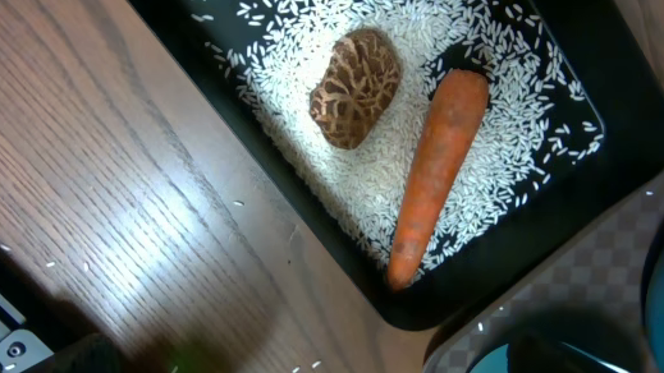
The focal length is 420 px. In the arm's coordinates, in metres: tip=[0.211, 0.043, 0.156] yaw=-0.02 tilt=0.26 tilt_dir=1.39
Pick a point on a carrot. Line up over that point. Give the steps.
Carrot: at (459, 100)
Where the gripper would land: (301, 214)
Offset right in the picture ≈ 0.082 m
Offset up in the picture ≈ 0.065 m
Picture right, in the arm's axes = (cos(yaw), sin(yaw)) = (cos(-0.02), sin(-0.02)) = (1.000, -0.020)
Picture up, in the arm's axes = (-sin(yaw), cos(yaw)) = (0.020, 1.000)
Move = offset right × picture right + offset up × picture up = 0.082 × (1.000, -0.020) + 0.065 × (0.020, 1.000) = (0.083, 0.063) m
Target = tip + move = (0.211, 0.043) + (0.083, 0.063) = (0.294, 0.106) m
Length of the move = √(0.083² + 0.063²) = 0.104 m
Lined up before moving (within 0.02 m)? 0.104 ≥ 0.02, so no
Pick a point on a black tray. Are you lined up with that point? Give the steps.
Black tray: at (457, 289)
Where the gripper would land: (301, 214)
Offset right in the picture ≈ 0.094 m
Offset up in the picture ≈ -0.046 m
Picture right, in the arm's axes = (cos(yaw), sin(yaw)) = (cos(-0.02), sin(-0.02)) = (1.000, -0.020)
Picture up, in the arm's axes = (-sin(yaw), cos(yaw)) = (0.020, 1.000)
Move = offset right × picture right + offset up × picture up = 0.094 × (1.000, -0.020) + (-0.046) × (0.020, 1.000) = (0.093, -0.048) m
Target = tip + move = (0.211, 0.043) + (0.093, -0.048) = (0.304, -0.005) m
Length of the move = √(0.093² + (-0.048)²) = 0.105 m
Lined up (within 0.02 m)? 0.105 ≥ 0.02, so no
